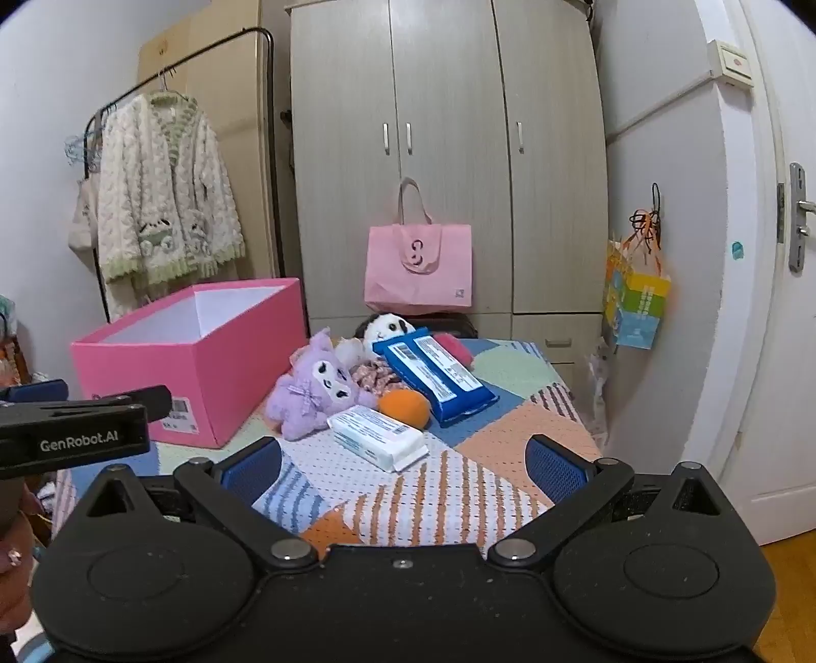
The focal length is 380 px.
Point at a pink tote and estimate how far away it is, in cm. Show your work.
Position in the image: (417, 265)
Opposite edges: (367, 246), (471, 246)
Span in the image = 471 - 367 = 104 px
Actual span ~ 31.5 cm
Distance from the camera = focal length * actual span / span in the image = 380 * 31.5 / 104 = 115.1 cm
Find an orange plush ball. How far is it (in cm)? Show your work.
Position in the image: (406, 406)
Opposite edges: (383, 395), (430, 416)
Span in the image = sqrt((430 - 383)**2 + (416 - 395)**2) = 51 px
Actual span ~ 4.9 cm
Distance from the camera = focal length * actual span / span in the image = 380 * 4.9 / 51 = 36.5 cm
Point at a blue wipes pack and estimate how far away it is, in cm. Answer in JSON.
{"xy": [423, 364], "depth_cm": 41.4}
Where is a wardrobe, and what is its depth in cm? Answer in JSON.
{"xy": [477, 100], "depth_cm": 100.5}
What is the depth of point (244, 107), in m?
1.15
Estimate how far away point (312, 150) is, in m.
1.11
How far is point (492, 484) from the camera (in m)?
0.28
